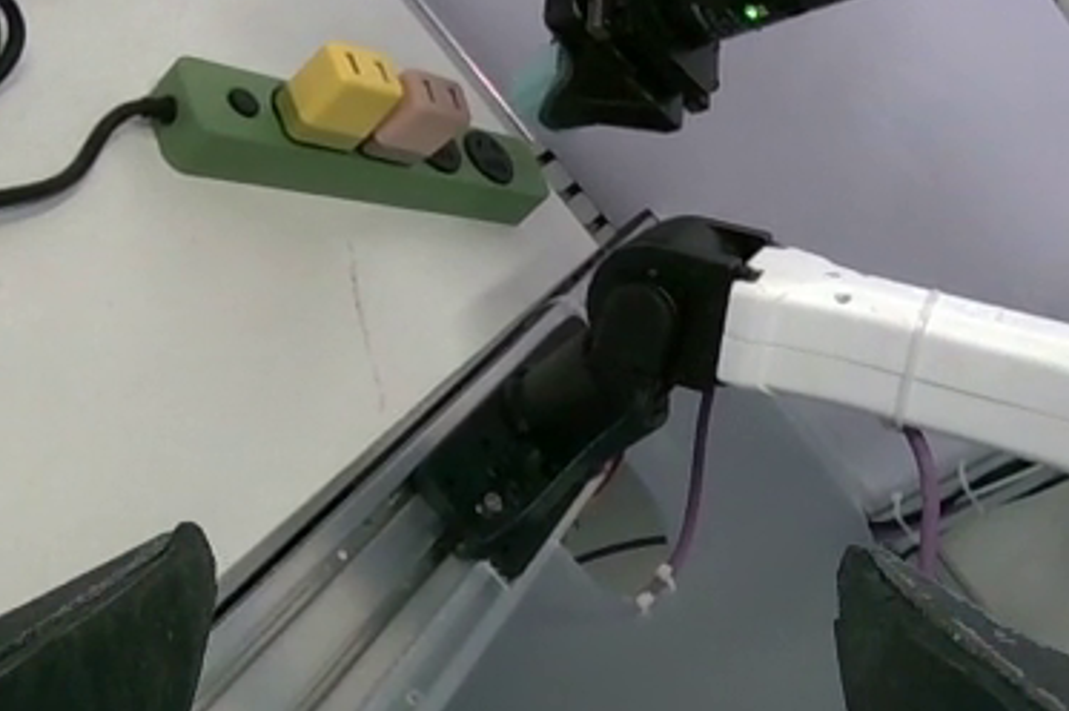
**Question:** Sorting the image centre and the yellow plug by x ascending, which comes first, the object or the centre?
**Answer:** the object

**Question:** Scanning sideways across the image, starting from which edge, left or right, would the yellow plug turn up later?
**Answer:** right

